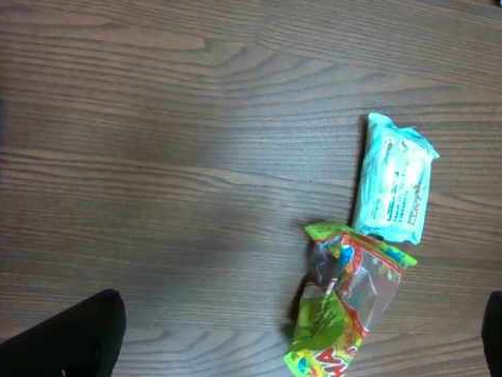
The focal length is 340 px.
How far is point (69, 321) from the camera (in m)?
0.076
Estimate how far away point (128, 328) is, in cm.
32.7
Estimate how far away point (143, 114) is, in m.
0.318
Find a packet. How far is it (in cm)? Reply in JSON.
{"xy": [389, 211], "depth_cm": 34.1}
